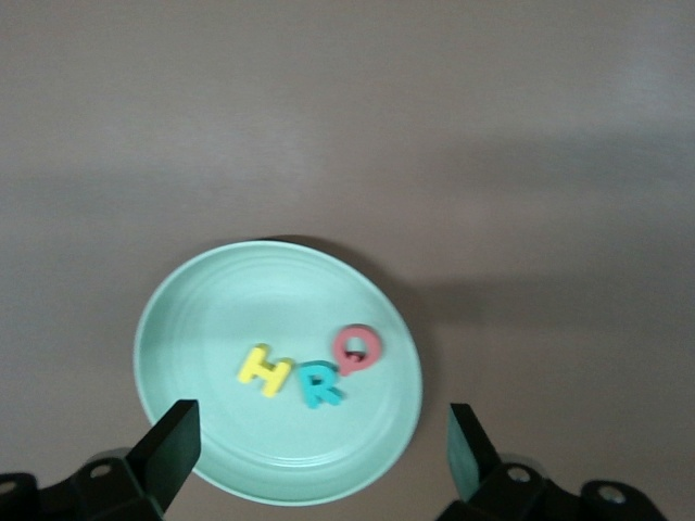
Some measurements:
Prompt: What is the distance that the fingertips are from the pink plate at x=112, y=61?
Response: Can't see any pink plate

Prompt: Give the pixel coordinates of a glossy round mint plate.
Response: x=184, y=314

